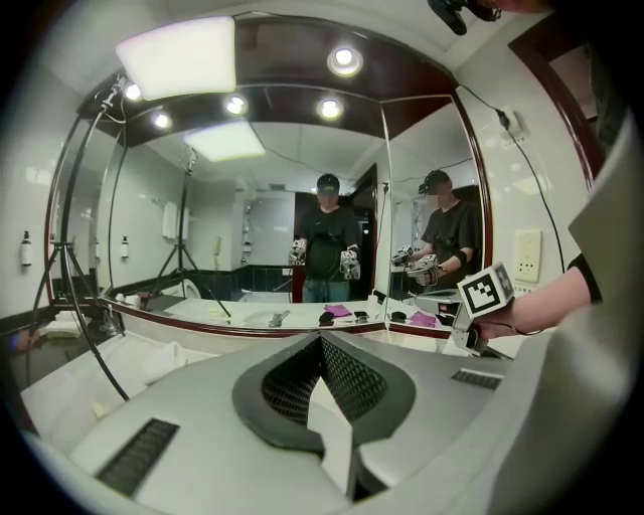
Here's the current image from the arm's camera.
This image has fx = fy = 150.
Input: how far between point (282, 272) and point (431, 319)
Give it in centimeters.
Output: 232.4 cm.
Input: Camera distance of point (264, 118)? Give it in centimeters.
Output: 68.5 cm.
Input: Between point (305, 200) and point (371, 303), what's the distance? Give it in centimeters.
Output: 135.9 cm.
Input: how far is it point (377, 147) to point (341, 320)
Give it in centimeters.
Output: 137.4 cm.
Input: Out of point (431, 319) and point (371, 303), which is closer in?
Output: Point (431, 319).
